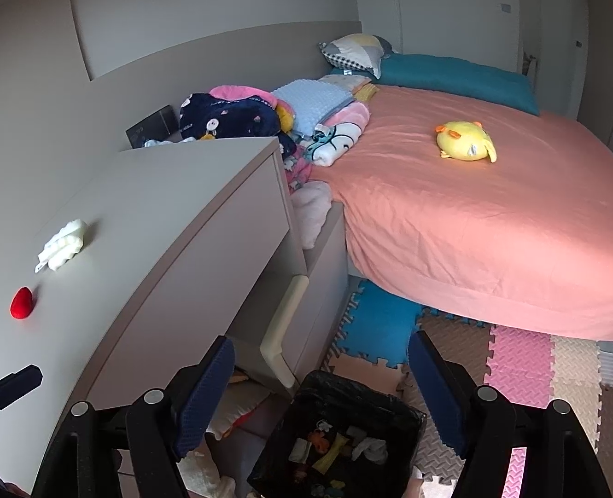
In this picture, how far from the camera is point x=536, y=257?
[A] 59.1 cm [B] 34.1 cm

A

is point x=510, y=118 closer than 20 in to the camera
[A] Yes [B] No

B

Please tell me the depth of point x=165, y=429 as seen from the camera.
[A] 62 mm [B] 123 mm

A

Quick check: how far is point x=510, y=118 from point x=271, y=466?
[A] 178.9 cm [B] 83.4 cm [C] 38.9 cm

A

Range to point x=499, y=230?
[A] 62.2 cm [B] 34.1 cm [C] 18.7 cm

A

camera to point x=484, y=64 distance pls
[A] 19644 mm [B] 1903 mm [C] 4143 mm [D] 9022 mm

B

